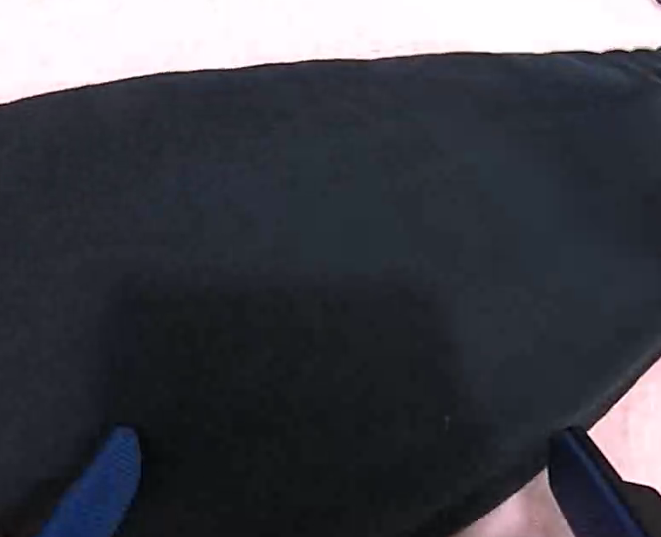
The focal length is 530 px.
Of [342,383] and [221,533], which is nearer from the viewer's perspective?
[221,533]

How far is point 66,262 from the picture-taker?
0.131 metres

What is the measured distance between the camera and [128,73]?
0.675 ft

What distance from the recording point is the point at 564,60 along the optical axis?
0.741ft

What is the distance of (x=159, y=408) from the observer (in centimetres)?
11.3

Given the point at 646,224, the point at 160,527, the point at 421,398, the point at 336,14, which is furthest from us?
the point at 336,14

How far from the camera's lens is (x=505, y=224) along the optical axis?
0.158 metres

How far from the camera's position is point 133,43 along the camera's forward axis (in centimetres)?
21.8

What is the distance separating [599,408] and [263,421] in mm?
90

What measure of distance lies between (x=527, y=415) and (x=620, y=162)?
123 mm

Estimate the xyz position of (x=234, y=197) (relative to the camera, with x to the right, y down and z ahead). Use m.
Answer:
(-0.028, -0.021, 0.150)

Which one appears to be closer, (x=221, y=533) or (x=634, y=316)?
(x=221, y=533)

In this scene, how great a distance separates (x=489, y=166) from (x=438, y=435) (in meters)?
0.097

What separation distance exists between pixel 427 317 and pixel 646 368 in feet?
0.242

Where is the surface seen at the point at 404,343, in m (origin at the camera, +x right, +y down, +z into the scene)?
(0.019, 0.019, 0.131)

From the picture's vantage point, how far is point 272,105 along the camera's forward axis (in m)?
0.173

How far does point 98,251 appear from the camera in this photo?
134 mm

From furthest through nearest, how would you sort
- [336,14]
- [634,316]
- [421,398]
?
[336,14] > [634,316] > [421,398]

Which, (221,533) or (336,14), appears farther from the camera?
(336,14)

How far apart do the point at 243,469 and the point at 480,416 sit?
58 mm

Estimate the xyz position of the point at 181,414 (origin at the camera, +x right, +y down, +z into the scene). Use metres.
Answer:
(-0.034, 0.033, 0.113)

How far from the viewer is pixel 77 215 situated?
13.9 cm
